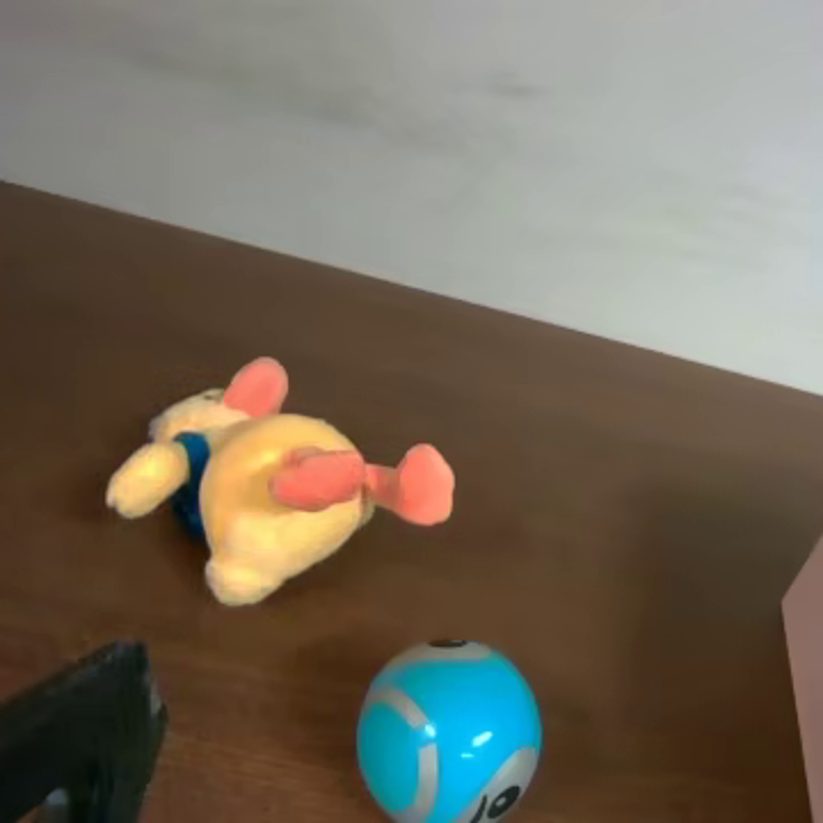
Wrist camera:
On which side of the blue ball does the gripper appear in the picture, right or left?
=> Right
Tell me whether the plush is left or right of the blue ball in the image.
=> Left
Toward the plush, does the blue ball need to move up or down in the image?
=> Up
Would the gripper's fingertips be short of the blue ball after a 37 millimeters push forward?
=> Yes
